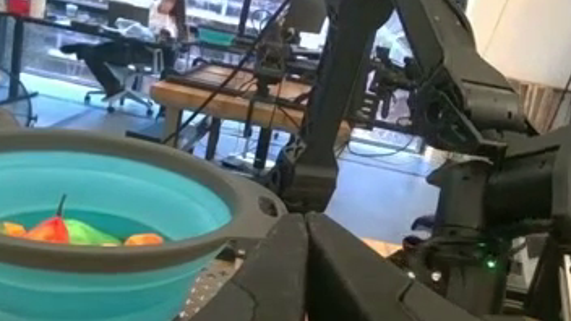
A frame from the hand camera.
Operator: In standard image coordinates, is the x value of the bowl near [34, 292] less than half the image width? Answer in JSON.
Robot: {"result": "yes"}
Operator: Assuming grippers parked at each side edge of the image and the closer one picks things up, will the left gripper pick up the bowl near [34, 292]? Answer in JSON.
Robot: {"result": "yes"}
